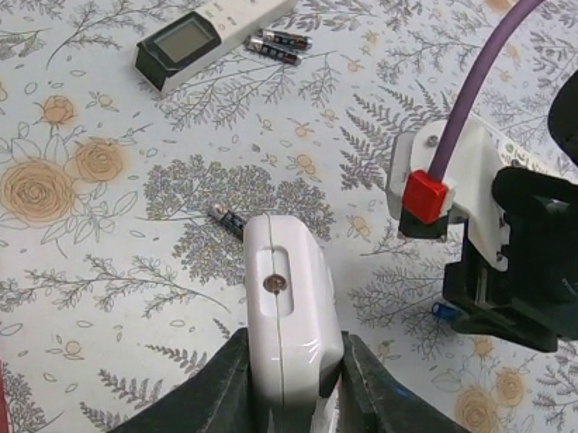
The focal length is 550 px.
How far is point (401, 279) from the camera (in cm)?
40.6
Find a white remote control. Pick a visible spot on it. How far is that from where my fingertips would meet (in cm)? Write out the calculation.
Where the fingertips would meet: at (300, 344), depth ≈ 14.9 cm
White remote control: at (186, 47), depth ≈ 35.6 cm
Ahead = object depth - fingertip depth = 35.6 - 14.9 = 20.7 cm
Right of the fingertips ≈ -7.6 cm
Down from the fingertips ≈ -16.8 cm
Straight-line distance = sqrt(ahead^2 + right^2 + down^2) = sqrt(20.7^2 + (-7.6)^2 + (-16.8)^2) = 27.7 cm
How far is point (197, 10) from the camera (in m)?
0.368
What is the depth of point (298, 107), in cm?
41.3
